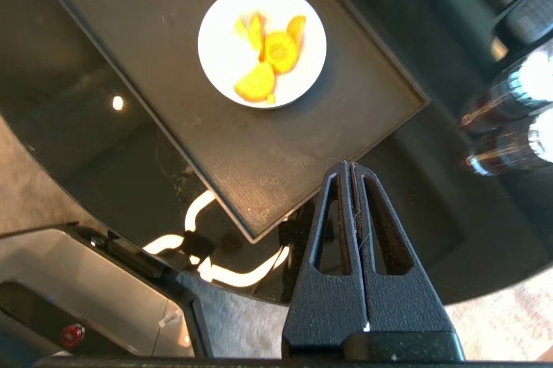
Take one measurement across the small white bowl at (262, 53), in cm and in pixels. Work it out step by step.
Real span ~ 12.4 cm
Edge pixels: (199, 53), (325, 53)
Span in the image = 325 - 199 = 126 px
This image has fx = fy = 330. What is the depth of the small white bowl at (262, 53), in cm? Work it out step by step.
Distance from the camera = focal length * real span / span in the image = 330 * 12.4 / 126 = 32.5 cm
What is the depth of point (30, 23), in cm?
35.8
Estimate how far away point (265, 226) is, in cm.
35.7
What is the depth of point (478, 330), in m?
0.818
